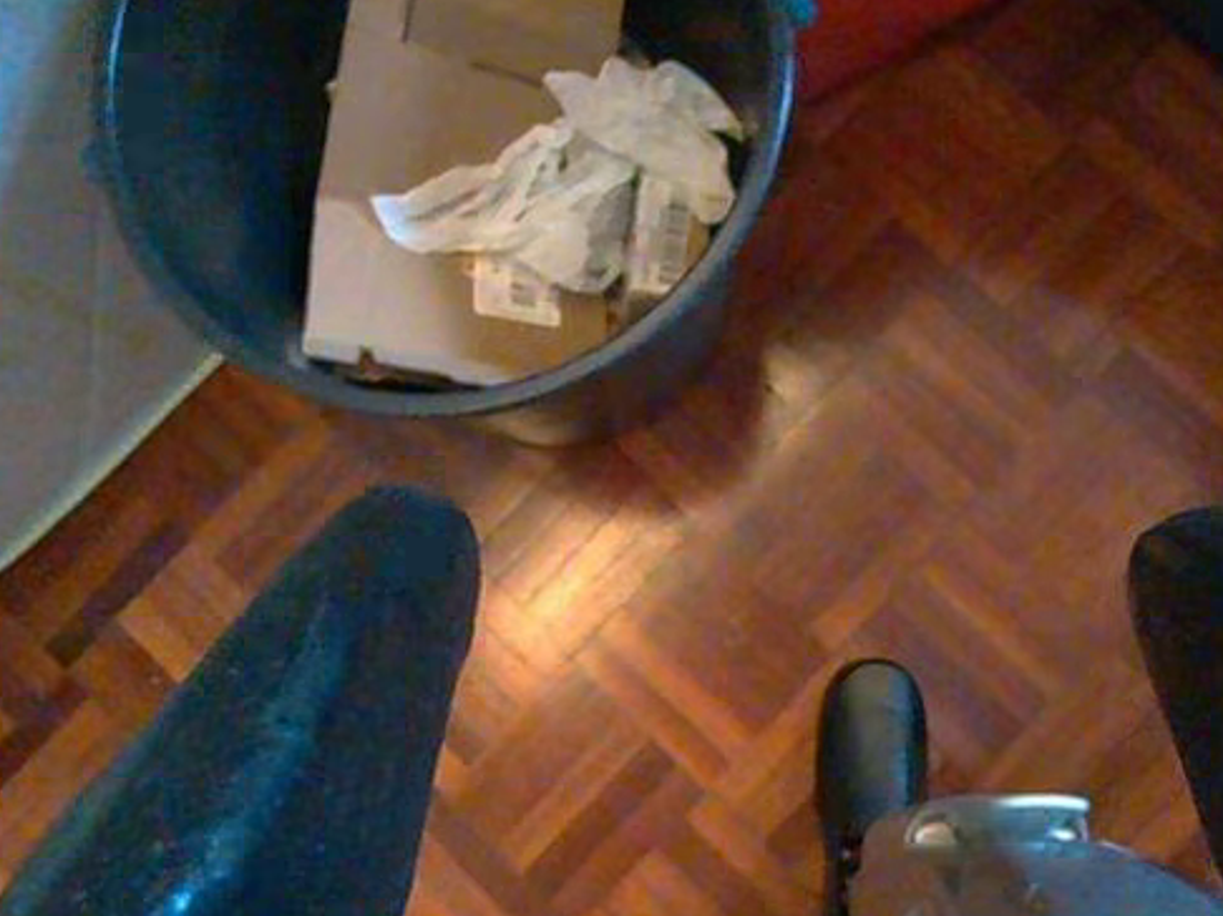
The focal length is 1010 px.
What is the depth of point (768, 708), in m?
0.652
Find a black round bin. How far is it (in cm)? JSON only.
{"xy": [227, 11], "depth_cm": 46.2}
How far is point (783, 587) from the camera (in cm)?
66.3
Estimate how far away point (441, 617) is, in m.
0.086
